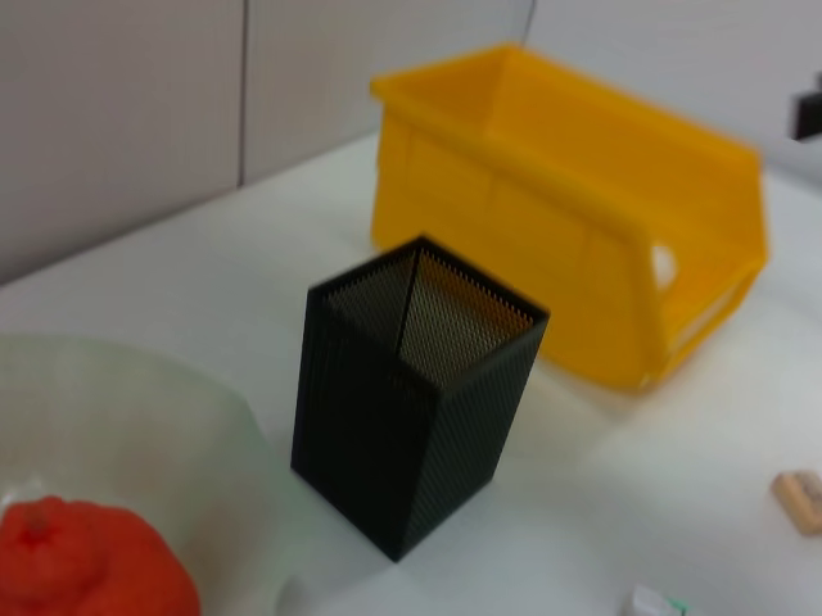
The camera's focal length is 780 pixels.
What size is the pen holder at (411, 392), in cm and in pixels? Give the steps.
True size ≈ 12.8 cm
Edges: (351, 522), (448, 252)
Size in the image = √((448 − 351)² + (522 − 252)²) = 287 px
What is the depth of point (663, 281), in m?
0.484
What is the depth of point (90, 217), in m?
0.469
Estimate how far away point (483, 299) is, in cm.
33.9
